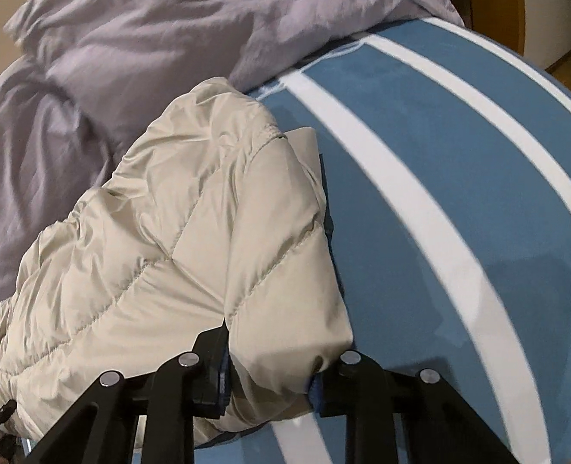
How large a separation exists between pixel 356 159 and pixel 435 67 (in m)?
0.16

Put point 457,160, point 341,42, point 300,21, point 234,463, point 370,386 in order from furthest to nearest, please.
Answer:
point 341,42
point 300,21
point 457,160
point 234,463
point 370,386

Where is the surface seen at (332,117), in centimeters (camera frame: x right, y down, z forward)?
(4.5, -10.8, 23.0)

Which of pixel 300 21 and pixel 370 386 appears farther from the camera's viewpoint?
pixel 300 21

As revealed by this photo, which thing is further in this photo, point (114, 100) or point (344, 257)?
point (114, 100)

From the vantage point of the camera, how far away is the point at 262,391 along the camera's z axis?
85 millimetres

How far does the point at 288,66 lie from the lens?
0.945ft

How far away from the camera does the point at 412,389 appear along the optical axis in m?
0.07

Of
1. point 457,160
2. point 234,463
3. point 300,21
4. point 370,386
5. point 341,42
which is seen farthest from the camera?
point 341,42

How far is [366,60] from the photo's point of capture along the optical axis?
25.1 cm

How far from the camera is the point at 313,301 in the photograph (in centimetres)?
9.0

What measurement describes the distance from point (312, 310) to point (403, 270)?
85 mm

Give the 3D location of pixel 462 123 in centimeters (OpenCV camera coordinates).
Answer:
(15.2, -9.3, 17.5)

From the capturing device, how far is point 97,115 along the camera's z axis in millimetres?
272

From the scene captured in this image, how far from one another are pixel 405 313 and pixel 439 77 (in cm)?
23.5

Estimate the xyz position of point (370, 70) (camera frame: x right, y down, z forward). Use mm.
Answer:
(95, -178, 241)

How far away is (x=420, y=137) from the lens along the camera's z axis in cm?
18.6

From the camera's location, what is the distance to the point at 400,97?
0.21 m

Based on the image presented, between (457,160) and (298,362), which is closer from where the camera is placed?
(298,362)

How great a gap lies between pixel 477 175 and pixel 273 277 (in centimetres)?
16.7

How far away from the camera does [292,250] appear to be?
10.3 centimetres

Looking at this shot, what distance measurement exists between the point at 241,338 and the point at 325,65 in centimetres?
30.9

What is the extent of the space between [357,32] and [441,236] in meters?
0.30
